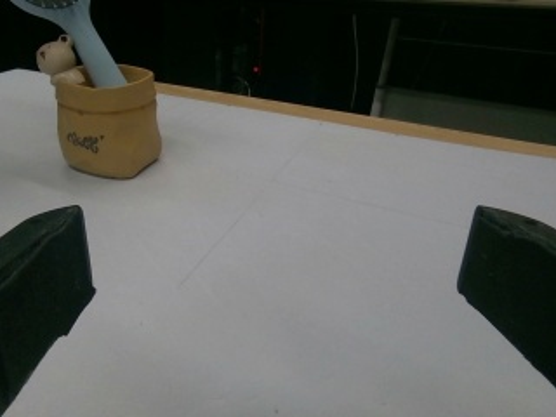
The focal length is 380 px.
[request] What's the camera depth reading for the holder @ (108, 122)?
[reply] 27.3 cm or so.
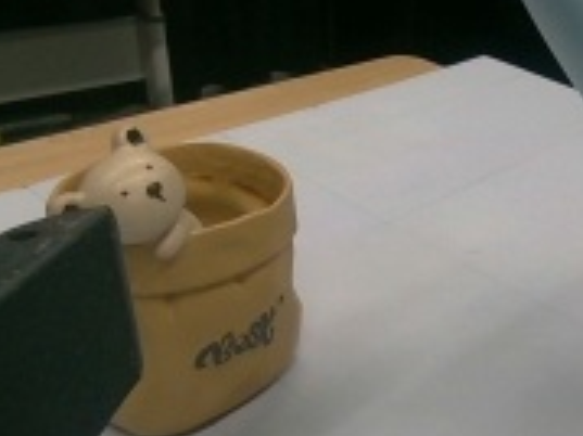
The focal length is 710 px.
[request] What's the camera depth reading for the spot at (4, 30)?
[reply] 168.3 cm or so.
